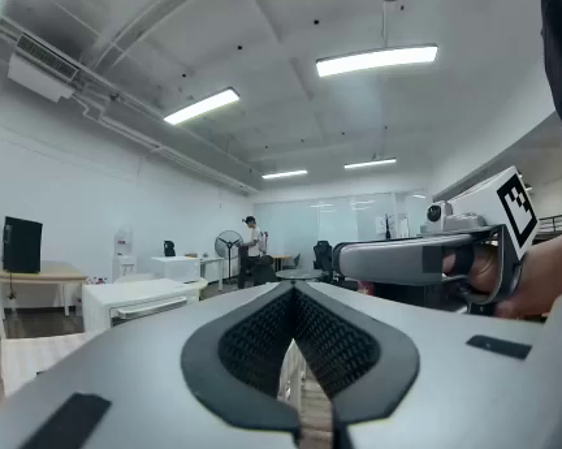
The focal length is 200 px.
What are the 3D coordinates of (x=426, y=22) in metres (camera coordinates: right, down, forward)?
(1.824, -2.406, 1.267)

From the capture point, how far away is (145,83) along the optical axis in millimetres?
2356

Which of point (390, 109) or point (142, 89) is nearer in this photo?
point (142, 89)

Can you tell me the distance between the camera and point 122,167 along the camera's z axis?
2836 millimetres

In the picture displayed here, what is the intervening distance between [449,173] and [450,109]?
61.61 inches

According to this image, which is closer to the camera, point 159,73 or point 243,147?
point 159,73

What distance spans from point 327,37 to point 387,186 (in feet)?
14.612

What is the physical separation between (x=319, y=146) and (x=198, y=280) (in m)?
4.202

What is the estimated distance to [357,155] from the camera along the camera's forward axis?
546.7cm

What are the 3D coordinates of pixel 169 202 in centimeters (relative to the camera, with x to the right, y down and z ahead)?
(-233.0, -39.7, 382.6)

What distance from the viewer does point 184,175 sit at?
13.646 feet

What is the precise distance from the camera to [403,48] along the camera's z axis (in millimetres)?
1109

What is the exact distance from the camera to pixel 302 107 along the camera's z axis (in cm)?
340.3

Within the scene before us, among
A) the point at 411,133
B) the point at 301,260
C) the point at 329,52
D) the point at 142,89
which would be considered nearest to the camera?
the point at 329,52

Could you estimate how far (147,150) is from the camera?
3.257 metres

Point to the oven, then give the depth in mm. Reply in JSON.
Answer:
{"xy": [141, 299], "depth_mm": 616}

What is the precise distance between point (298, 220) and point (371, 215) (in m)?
2.166

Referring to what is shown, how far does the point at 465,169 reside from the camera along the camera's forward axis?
3.163 meters
